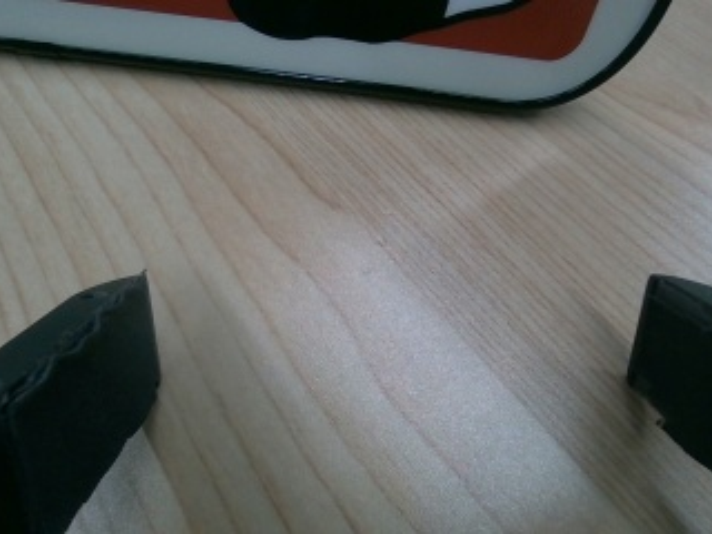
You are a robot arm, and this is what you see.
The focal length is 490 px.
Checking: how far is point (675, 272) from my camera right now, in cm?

about 11 cm

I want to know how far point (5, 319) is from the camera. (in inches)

about 4 in

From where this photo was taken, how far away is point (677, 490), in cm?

about 9 cm

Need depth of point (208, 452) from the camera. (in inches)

about 4 in

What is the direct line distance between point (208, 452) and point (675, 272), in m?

about 0.10 m

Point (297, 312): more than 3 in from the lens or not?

yes

